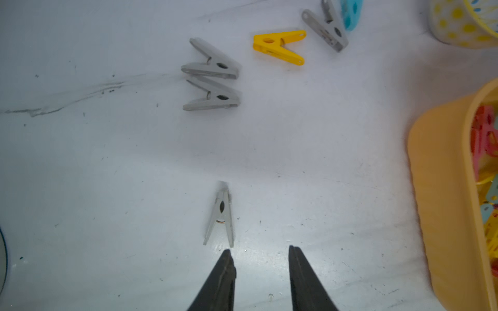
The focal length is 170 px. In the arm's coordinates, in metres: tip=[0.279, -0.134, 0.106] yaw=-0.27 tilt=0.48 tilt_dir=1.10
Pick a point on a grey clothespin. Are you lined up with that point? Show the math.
Grey clothespin: at (222, 213)
Going straight down, the gripper lands at: (247, 206)
Error right in the picture ≈ -0.026 m
Error up in the picture ≈ -0.006 m
Picture right, in the arm's axes = (cos(yaw), sin(yaw)) = (cos(-0.27), sin(-0.27)) = (0.964, -0.267)
Picture up, in the arm's axes = (-sin(yaw), cos(yaw)) = (0.267, 0.964)
Move = error right × picture right + error up × picture up = -0.026 × (0.964, -0.267) + (-0.006) × (0.267, 0.964) = (-0.027, 0.001) m
Goal = tip + move = (0.279, -0.134) + (-0.027, 0.001) = (0.252, -0.133) m
Distance to move = √((-0.027)² + 0.001²) = 0.027 m
Lined up (within 0.02 m)? 0.027 ≥ 0.02, so no
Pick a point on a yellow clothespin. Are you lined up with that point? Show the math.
Yellow clothespin: at (280, 46)
Going straight down, the gripper lands at: (247, 206)
Error right in the picture ≈ 0.034 m
Error up in the picture ≈ 0.154 m
Picture right, in the arm's axes = (cos(yaw), sin(yaw)) = (cos(-0.27), sin(-0.27)) = (0.964, -0.267)
Picture up, in the arm's axes = (-sin(yaw), cos(yaw)) = (0.267, 0.964)
Move = error right × picture right + error up × picture up = 0.034 × (0.964, -0.267) + 0.154 × (0.267, 0.964) = (0.074, 0.139) m
Goal = tip + move = (0.279, -0.134) + (0.074, 0.139) = (0.353, 0.005) m
Distance to move = √(0.074² + 0.139²) = 0.157 m
Lined up (within 0.02 m)? 0.157 ≥ 0.02, so no
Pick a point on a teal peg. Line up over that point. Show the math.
Teal peg: at (350, 13)
Going straight down, the gripper lands at: (247, 206)
Error right in the picture ≈ 0.109 m
Error up in the picture ≈ 0.190 m
Picture right, in the arm's axes = (cos(yaw), sin(yaw)) = (cos(-0.27), sin(-0.27)) = (0.964, -0.267)
Picture up, in the arm's axes = (-sin(yaw), cos(yaw)) = (0.267, 0.964)
Move = error right × picture right + error up × picture up = 0.109 × (0.964, -0.267) + 0.190 × (0.267, 0.964) = (0.156, 0.154) m
Goal = tip + move = (0.279, -0.134) + (0.156, 0.154) = (0.435, 0.020) m
Distance to move = √(0.156² + 0.154²) = 0.219 m
Lined up before the move (within 0.02 m)? 0.219 ≥ 0.02, so no
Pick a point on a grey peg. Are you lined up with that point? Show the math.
Grey peg: at (326, 27)
Going straight down, the gripper lands at: (247, 206)
Error right in the picture ≈ 0.083 m
Error up in the picture ≈ 0.177 m
Picture right, in the arm's axes = (cos(yaw), sin(yaw)) = (cos(-0.27), sin(-0.27)) = (0.964, -0.267)
Picture up, in the arm's axes = (-sin(yaw), cos(yaw)) = (0.267, 0.964)
Move = error right × picture right + error up × picture up = 0.083 × (0.964, -0.267) + 0.177 × (0.267, 0.964) = (0.127, 0.148) m
Goal = tip + move = (0.279, -0.134) + (0.127, 0.148) = (0.406, 0.014) m
Distance to move = √(0.127² + 0.148²) = 0.195 m
Lined up (within 0.02 m)? 0.195 ≥ 0.02, so no
